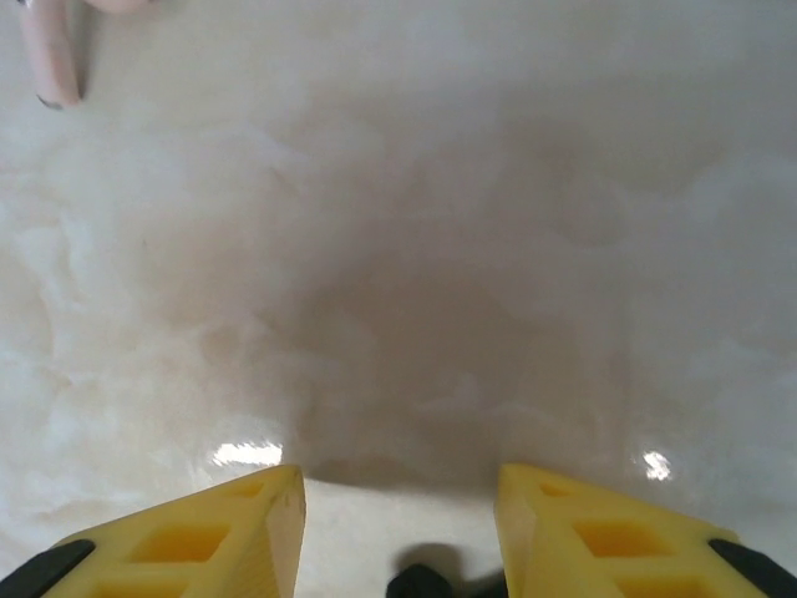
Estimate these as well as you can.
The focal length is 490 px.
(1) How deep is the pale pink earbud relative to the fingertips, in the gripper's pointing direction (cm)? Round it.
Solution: 2 centimeters.
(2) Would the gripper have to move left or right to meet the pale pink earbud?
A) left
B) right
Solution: A
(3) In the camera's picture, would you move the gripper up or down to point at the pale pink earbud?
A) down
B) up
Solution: B
